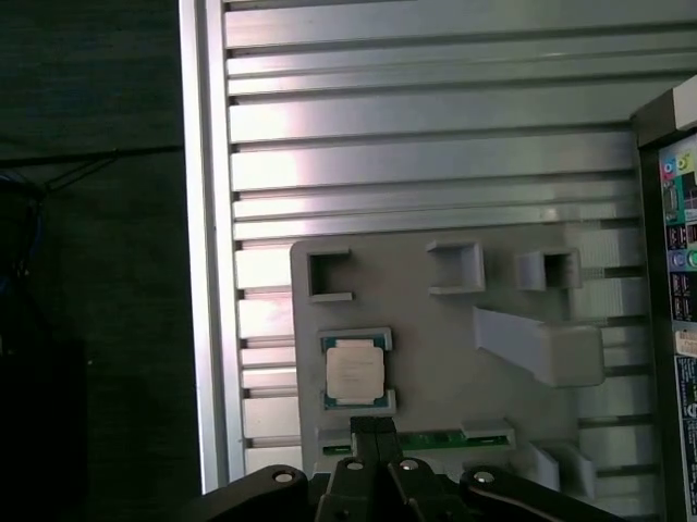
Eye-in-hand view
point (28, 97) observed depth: 1223 millimeters
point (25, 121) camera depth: 1221 millimeters
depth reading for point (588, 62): 351 millimeters
